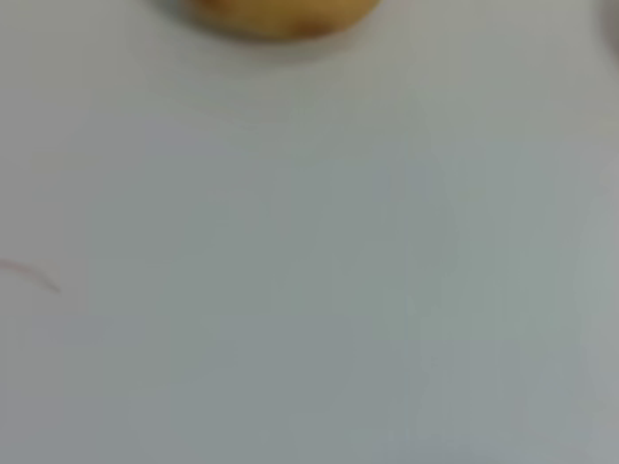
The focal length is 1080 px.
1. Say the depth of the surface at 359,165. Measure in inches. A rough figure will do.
14 inches
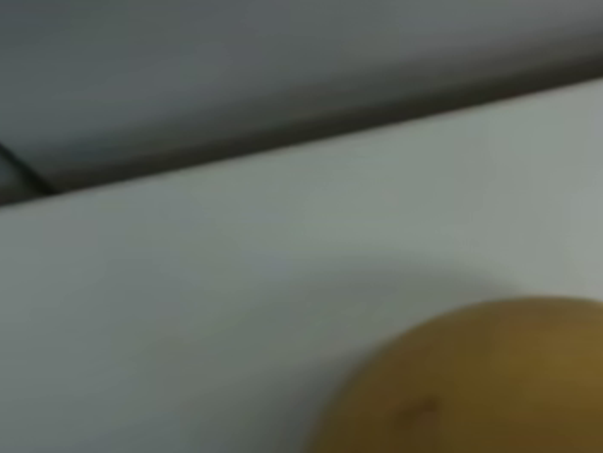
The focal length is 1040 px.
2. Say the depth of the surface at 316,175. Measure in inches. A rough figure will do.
8 inches
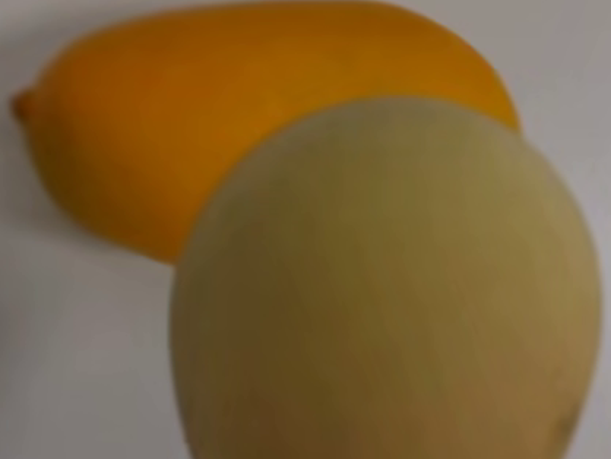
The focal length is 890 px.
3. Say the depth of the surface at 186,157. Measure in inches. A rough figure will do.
7 inches
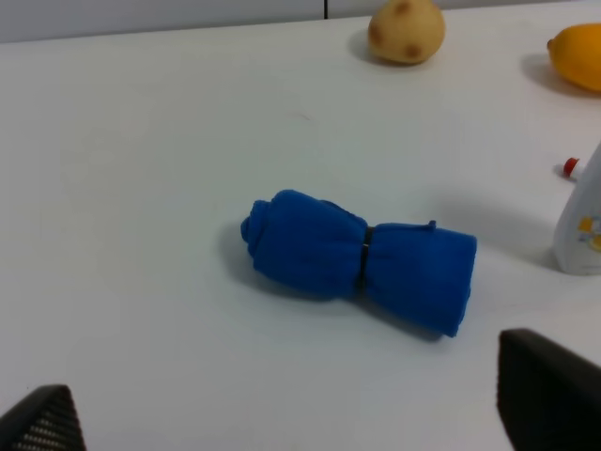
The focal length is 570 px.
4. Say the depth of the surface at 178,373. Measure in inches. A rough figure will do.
12 inches
